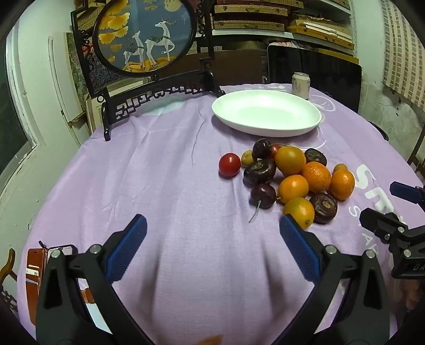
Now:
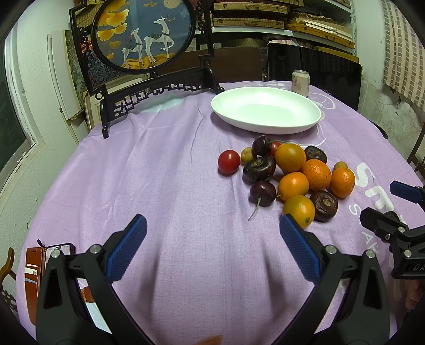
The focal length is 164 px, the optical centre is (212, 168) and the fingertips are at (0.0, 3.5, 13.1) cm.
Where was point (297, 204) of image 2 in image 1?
[297, 206]
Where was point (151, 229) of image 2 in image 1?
[152, 230]
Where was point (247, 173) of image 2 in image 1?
[247, 176]
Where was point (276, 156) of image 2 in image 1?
[276, 159]
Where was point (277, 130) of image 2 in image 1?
[277, 133]
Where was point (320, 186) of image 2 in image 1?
[320, 188]
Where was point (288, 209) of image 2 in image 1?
[288, 210]
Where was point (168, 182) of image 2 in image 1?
[169, 184]
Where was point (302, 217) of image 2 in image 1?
[302, 218]
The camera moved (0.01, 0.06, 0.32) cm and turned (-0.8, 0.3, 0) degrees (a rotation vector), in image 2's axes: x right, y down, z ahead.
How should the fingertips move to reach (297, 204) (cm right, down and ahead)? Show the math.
Match in image 1: (297, 206)
Lens distortion: too large to triangulate
Depth by eye ≈ 14.6 cm
Right of the camera ≈ 8.7 cm
Down from the camera ≈ 3.6 cm
Offset = (right, down, depth) − fingertips = (8.7, 3.6, 14.6) − (0.0, 3.5, 13.1) = (8.7, 0.1, 1.5) cm
If I closed now, would that point be between the fingertips? no
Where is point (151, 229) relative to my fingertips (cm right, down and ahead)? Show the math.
Match in image 1: (152, 230)
Lens distortion: too large to triangulate
Depth by eye ≈ 17.2 cm
Right of the camera ≈ -7.0 cm
Down from the camera ≈ 7.1 cm
Offset = (right, down, depth) − fingertips = (-7.0, 7.1, 17.2) − (0.0, 3.5, 13.1) = (-7.0, 3.6, 4.1) cm
If I closed now, would that point be between the fingertips? no
